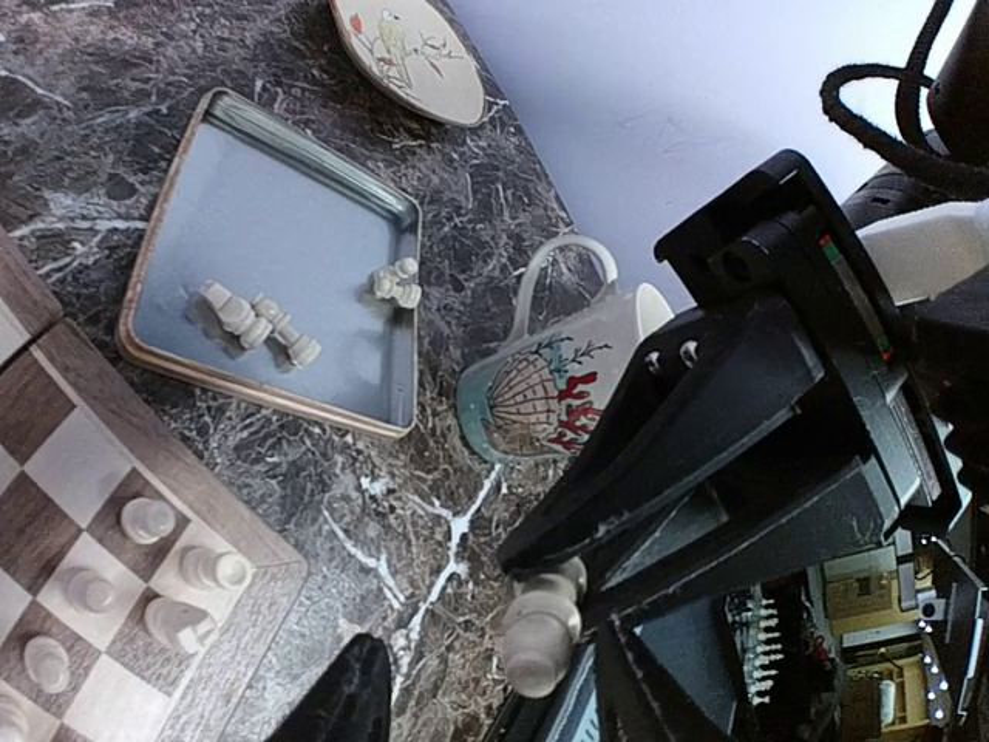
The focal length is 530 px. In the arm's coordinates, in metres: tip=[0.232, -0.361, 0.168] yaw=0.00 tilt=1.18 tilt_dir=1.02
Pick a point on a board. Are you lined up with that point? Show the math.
Board: pixel (84, 449)
Where the gripper would land, going straight down: (494, 654)
Error right in the image: about -0.061 m
Error up in the image: about 0.051 m
Image right, in the arm's axes = (cos(yaw), sin(yaw)) = (cos(0.00), sin(0.00)) = (1.000, 0.000)
Image up, in the arm's axes = (-sin(yaw), cos(yaw)) = (0.000, 1.000)
Move = error right * image right + error up * image up = -0.061 * (1.000, 0.000) + 0.051 * (0.000, 1.000) = (-0.061, 0.051) m
New position = tip + move = (0.232, -0.361) + (-0.061, 0.051) = (0.171, -0.310) m
Distance to move = sqrt((-0.061)^2 + 0.051^2) = 0.080 m
Lined up (within 0.02 m)? 0.080 >= 0.02, so no
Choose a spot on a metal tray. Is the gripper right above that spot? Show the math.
Metal tray: pixel (263, 212)
Where the gripper would land, going straight down: (494, 654)
Error right in the image: about -0.009 m
Error up in the image: about 0.211 m
Image right, in the arm's axes = (cos(yaw), sin(yaw)) = (cos(0.00), sin(0.00)) = (1.000, 0.000)
Image up, in the arm's axes = (-sin(yaw), cos(yaw)) = (0.000, 1.000)
Move = error right * image right + error up * image up = -0.009 * (1.000, 0.000) + 0.211 * (0.000, 1.000) = (-0.009, 0.211) m
New position = tip + move = (0.232, -0.361) + (-0.009, 0.211) = (0.223, -0.150) m
Distance to move = sqrt((-0.009)^2 + 0.211^2) = 0.211 m
Lined up (within 0.02 m)? 0.211 >= 0.02, so no
